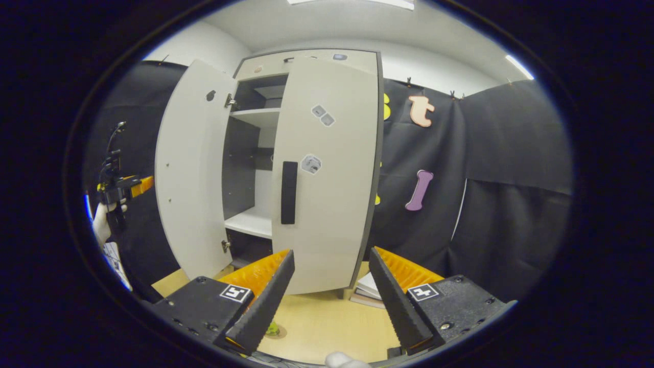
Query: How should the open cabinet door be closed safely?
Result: Push it gently, keeping fingers clear.
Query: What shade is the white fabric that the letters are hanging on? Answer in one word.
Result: Black
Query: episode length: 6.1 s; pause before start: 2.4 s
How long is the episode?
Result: 6.1 s
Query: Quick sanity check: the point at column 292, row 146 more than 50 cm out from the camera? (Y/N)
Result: N
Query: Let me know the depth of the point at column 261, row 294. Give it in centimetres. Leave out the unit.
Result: 7.1
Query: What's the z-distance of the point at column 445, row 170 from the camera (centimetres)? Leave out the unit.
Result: 87.7
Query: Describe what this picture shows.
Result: A wide-angle view past two gripper jaws shows a pale cabinet with one door open, standing on a light wooden surface in front of black fabric with colourful letters on it.
